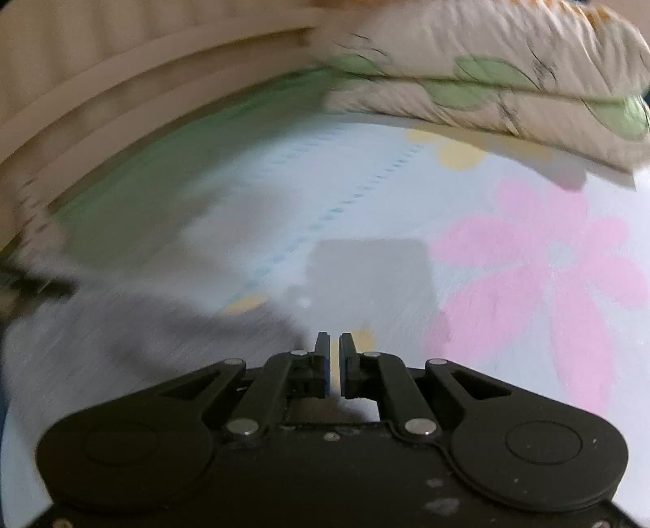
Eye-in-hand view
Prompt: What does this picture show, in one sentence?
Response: It shows a black gripper over a pale, flower-patterned cloth, with grey fabric on the left and a folded leaf-patterned quilt at the back.

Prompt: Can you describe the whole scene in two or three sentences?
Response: A black gripper points toward a pale surface, probably a bed, covered in a light cloth with a big pink flower, yellow patches and a green edge. A folded cream quilt with green leaf shapes lies at the far end, and a blurry grey fabric item is on the left. Behind it are curved cream bars along the upper left.

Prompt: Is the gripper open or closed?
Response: Nearly closed, with a narrow gap

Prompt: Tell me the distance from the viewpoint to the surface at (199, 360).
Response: The camera is 9.1 inches from the surface at (199, 360).

